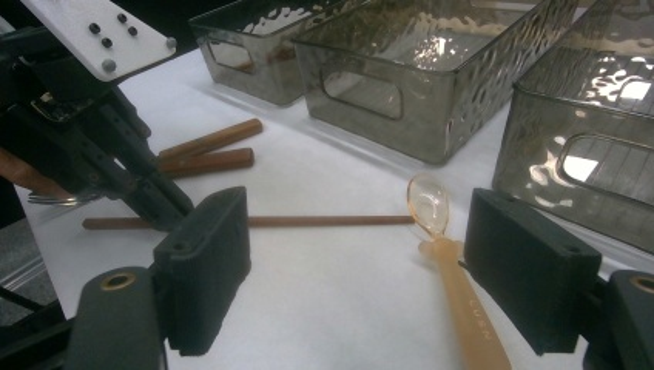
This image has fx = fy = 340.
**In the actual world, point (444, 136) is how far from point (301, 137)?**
13.1 cm

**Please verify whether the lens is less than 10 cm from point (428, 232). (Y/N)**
N

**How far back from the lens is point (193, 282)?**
6.4 cm

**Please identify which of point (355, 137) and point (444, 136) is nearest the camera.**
Point (444, 136)

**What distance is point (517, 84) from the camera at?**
17.7 cm

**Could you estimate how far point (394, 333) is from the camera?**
17.1 cm

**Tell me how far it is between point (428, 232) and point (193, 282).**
17.3 cm

